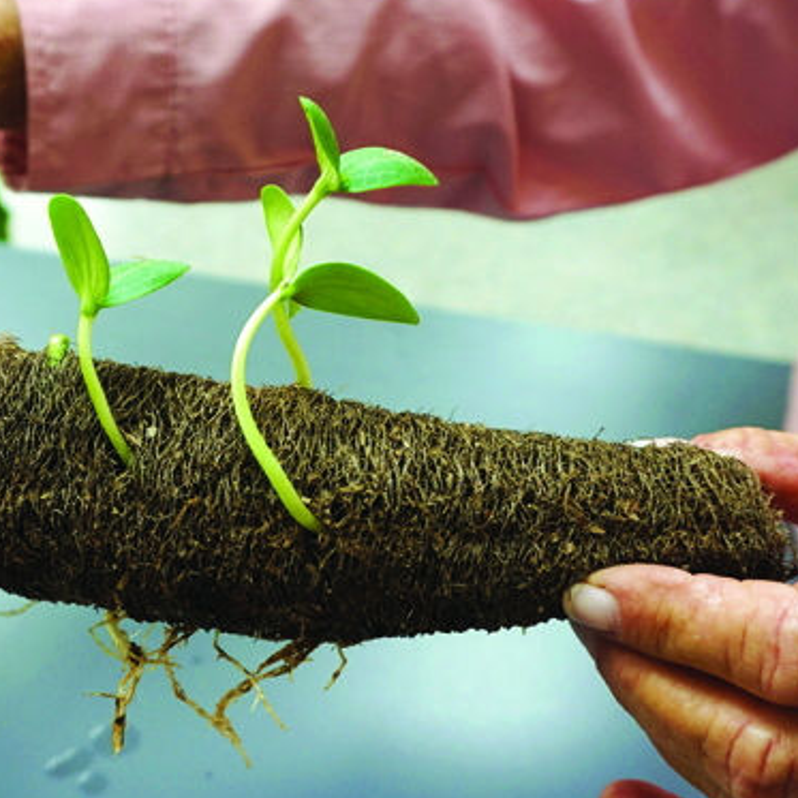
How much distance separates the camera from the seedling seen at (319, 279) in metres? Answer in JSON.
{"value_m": 0.214}
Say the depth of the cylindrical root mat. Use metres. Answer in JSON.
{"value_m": 0.233}
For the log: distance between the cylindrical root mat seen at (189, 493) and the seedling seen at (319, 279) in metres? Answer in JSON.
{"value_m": 0.053}
